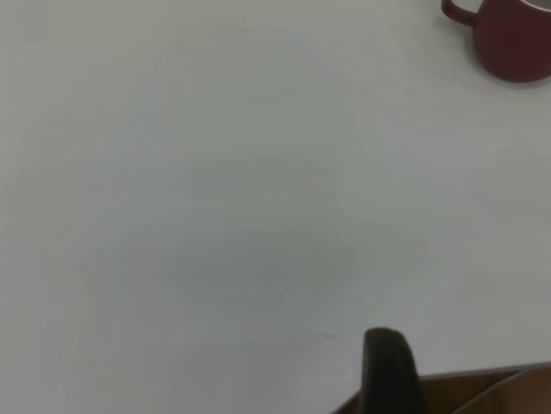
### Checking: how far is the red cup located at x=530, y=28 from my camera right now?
53.2 centimeters

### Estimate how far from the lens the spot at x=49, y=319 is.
48.2 centimeters

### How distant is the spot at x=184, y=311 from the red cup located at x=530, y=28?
37.0 centimeters

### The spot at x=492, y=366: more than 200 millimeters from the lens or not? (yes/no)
Yes

